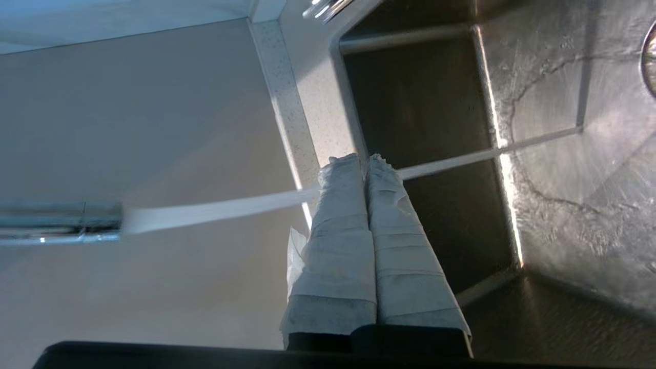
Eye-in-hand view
> Depth of the spot at pixel x=73, y=196 from the viewer? (in centimetres) Return JSON.
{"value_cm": 49.1}
> Give an estimate of the distance between the spot at pixel x=433, y=215 and the spot at pixel x=59, y=196. (in centimetres) Return JSON.
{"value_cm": 56.5}
> how far away is the spot at pixel x=433, y=215 from the camera in this shot
(in centimetres) Return JSON.
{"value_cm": 51.8}
> What's the depth to the spot at pixel x=59, y=196? (in centimetres) Return JSON.
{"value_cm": 48.6}
